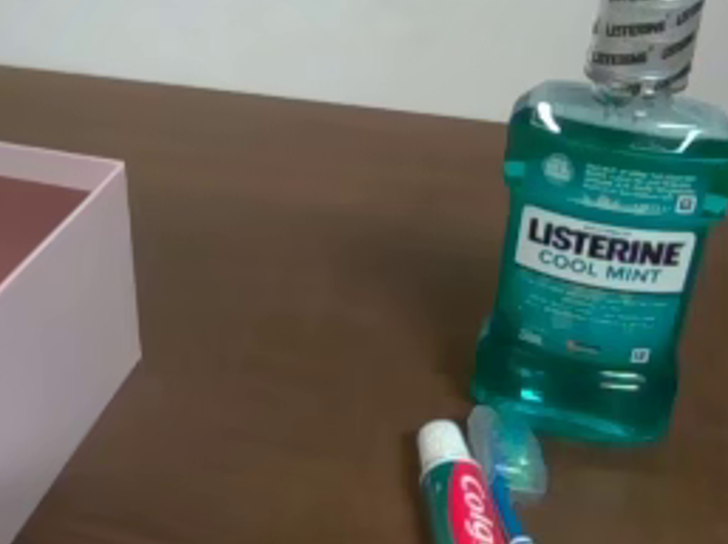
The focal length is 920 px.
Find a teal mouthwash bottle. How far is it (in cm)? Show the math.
Pixel: (627, 151)
Opposite edges: (511, 188), (718, 220)
Span in pixels = sqrt((718 - 511)^2 + (220 - 188)^2) = 209 px
True span: about 6.9 cm
Depth = focal length * true span / span in pixels = 920 * 6.9 / 209 = 30.4 cm
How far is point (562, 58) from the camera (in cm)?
59.7
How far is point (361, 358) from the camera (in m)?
0.402
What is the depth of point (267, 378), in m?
0.388
